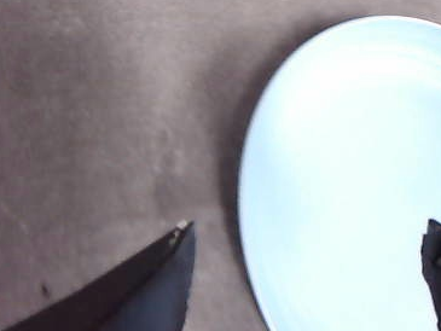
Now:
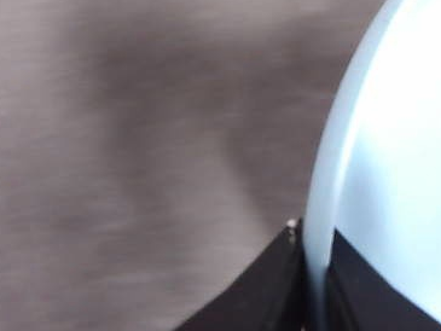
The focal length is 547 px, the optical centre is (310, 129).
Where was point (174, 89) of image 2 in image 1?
[237, 56]
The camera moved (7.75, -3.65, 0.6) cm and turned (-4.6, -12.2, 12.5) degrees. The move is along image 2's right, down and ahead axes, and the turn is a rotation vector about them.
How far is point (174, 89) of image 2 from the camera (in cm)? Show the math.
In image 1: (237, 56)
Lens distortion: small
Corrected for the turn = (237, 56) rotated by (4.6, 12.2, -12.5) degrees = (334, 17)
Parallax in x = 334 - 174 = 160 px
Pixels from centre = 334 - 310 = 24 px
Depth = (focal length * move right - pixels from centre * move ahead) / parallax = (547 * 7.75 - 24 * 0.6) / 160 = (4239.25 - 14.4) / 160 = 4224.85 / 160 = 26.4 cm
